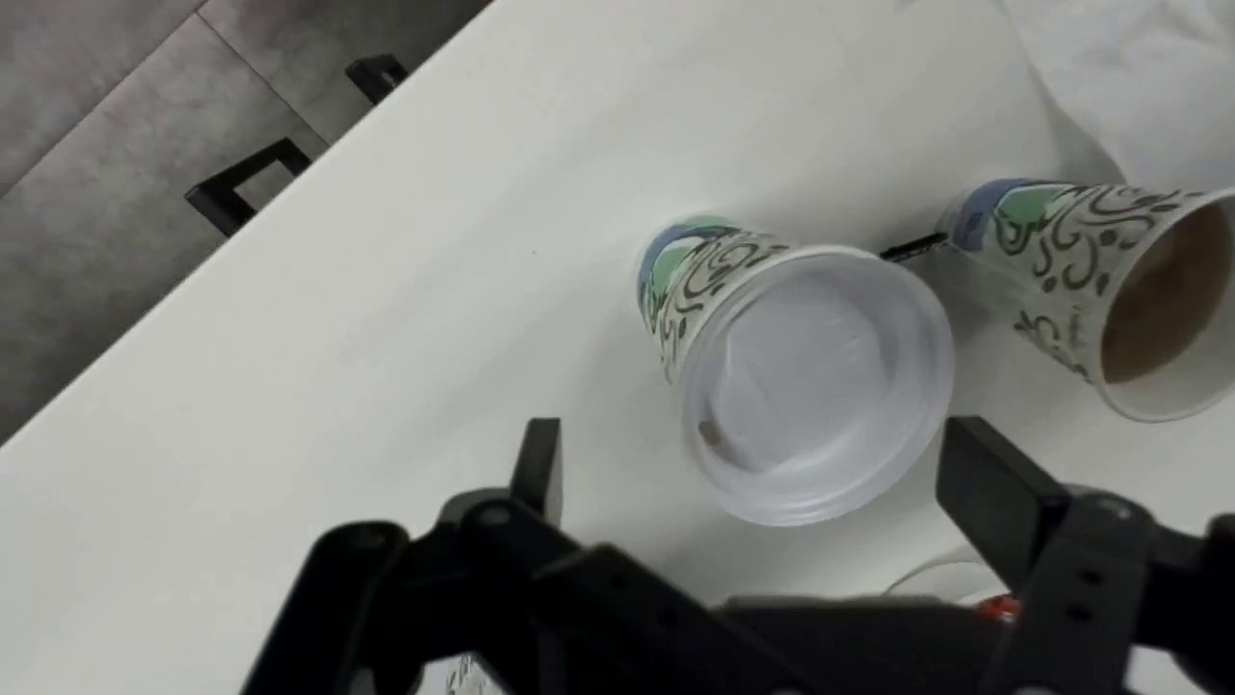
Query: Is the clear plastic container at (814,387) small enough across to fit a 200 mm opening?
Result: Yes.
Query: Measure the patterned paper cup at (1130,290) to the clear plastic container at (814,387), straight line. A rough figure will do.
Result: 162 mm.
